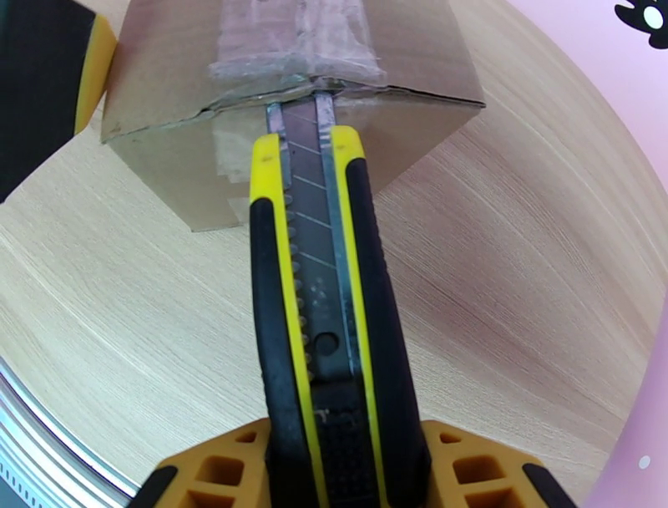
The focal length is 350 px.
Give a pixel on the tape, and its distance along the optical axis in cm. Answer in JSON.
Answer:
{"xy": [292, 34], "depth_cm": 9.0}

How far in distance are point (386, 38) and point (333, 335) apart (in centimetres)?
9.4

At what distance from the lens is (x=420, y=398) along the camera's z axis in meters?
0.269

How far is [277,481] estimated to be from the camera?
6.7 centimetres

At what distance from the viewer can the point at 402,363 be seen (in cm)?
7.3

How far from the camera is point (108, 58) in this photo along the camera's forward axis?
0.244ft

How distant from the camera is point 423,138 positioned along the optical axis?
12.4cm

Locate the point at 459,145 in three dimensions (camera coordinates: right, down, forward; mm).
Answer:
(105, -106, 295)

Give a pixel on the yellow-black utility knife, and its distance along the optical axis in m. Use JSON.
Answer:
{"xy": [317, 276], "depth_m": 0.080}

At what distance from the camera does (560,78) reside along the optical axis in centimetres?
34.7

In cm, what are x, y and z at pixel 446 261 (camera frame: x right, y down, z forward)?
(8.4, -0.1, 28.3)

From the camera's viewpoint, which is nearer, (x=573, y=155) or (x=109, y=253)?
(x=109, y=253)

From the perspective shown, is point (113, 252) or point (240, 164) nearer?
point (240, 164)

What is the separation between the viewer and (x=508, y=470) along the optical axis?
59 mm

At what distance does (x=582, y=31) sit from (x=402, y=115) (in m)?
0.464

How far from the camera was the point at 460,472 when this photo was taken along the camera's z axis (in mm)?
70

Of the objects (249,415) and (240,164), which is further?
(249,415)

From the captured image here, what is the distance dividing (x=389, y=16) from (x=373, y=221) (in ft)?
0.262

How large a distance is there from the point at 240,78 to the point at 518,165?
307 mm
